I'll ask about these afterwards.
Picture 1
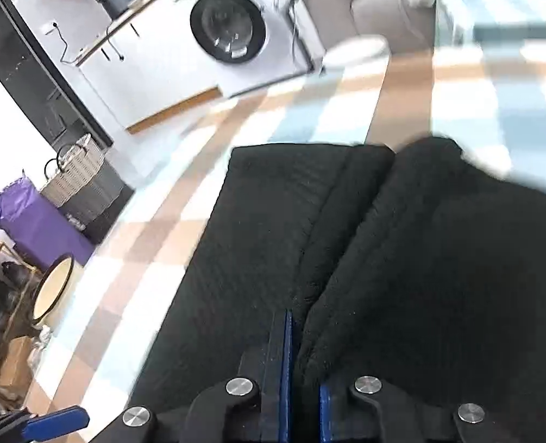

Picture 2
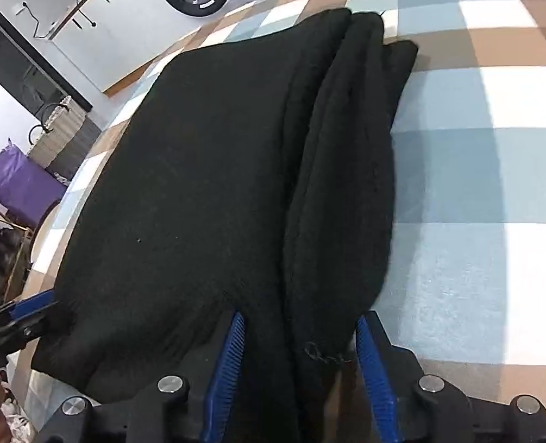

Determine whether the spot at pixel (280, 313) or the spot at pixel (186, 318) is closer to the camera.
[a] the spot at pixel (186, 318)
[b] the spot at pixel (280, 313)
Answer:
b
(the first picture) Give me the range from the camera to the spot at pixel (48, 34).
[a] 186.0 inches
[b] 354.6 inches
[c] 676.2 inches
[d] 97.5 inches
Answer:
d
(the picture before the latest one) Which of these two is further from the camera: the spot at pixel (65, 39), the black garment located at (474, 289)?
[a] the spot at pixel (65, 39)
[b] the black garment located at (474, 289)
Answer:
a
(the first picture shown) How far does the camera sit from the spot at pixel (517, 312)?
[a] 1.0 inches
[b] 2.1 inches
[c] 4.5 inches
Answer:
c
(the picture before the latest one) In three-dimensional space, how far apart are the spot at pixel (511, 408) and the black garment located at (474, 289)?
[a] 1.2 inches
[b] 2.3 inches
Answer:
b
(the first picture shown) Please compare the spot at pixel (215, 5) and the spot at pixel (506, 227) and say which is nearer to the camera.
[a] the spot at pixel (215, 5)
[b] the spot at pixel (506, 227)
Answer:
b
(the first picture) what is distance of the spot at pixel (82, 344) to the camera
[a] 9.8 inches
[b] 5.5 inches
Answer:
a
